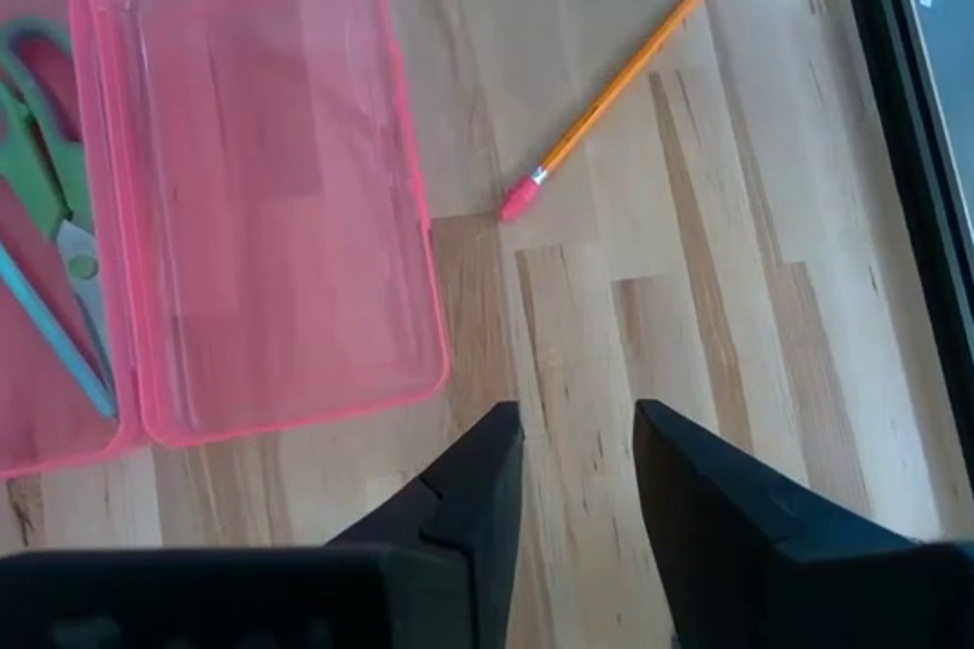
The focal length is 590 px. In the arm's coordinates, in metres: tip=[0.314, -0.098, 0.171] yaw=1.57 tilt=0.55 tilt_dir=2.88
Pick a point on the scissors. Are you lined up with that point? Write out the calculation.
Scissors: at (44, 191)
Going straight down, the gripper lands at: (489, 424)
Offset right in the image ≈ -0.198 m
Offset up in the image ≈ 0.100 m
Image right, in the arm's axes = (cos(yaw), sin(yaw)) = (cos(1.57), sin(1.57)) = (0.001, 1.000)
Image up, in the arm's axes = (-sin(yaw), cos(yaw)) = (-1.000, 0.001)
Move = offset right × image right + offset up × image up = -0.198 × (0.001, 1.000) + 0.100 × (-1.000, 0.001) = (-0.100, -0.198) m
Target = tip + move = (0.314, -0.098) + (-0.100, -0.198) = (0.214, -0.296) m
Distance to move = √((-0.100)² + (-0.198)²) = 0.222 m
Lined up (within 0.02 m)? 0.222 ≥ 0.02, so no
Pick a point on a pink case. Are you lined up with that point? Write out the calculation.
Pink case: at (265, 213)
Going straight down, the gripper lands at: (489, 424)
Offset right in the image ≈ -0.110 m
Offset up in the image ≈ 0.100 m
Image right, in the arm's axes = (cos(yaw), sin(yaw)) = (cos(1.57), sin(1.57)) = (0.001, 1.000)
Image up, in the arm's axes = (-sin(yaw), cos(yaw)) = (-1.000, 0.001)
Move = offset right × image right + offset up × image up = -0.110 × (0.001, 1.000) + 0.100 × (-1.000, 0.001) = (-0.100, -0.110) m
Target = tip + move = (0.314, -0.098) + (-0.100, -0.110) = (0.214, -0.208) m
Distance to move = √((-0.100)² + (-0.110)²) = 0.149 m
Lined up (within 0.02 m)? 0.149 ≥ 0.02, so no
